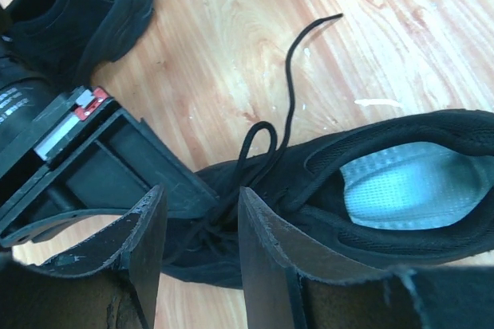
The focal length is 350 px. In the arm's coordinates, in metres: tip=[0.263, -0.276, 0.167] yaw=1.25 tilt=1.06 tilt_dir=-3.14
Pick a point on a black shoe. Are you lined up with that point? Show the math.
Black shoe: pixel (81, 8)
Where the gripper would land if it went straight down: (296, 188)
Offset right in the picture ≈ -0.170 m
Offset up in the picture ≈ 0.160 m
Picture right, in the arm's axes = (cos(yaw), sin(yaw)) = (cos(1.25), sin(1.25)) = (0.315, 0.949)
Picture up, in the arm's axes = (-sin(yaw), cos(yaw)) = (-0.949, 0.315)
Move = offset right × picture right + offset up × picture up = -0.170 × (0.315, 0.949) + 0.160 × (-0.949, 0.315) = (-0.205, -0.111) m
Goal = tip + move = (0.263, -0.276) + (-0.205, -0.111) = (0.058, -0.387) m
Length of the move = √((-0.205)² + (-0.111)²) = 0.233 m
Lined up (within 0.02 m)? 0.233 ≥ 0.02, so no
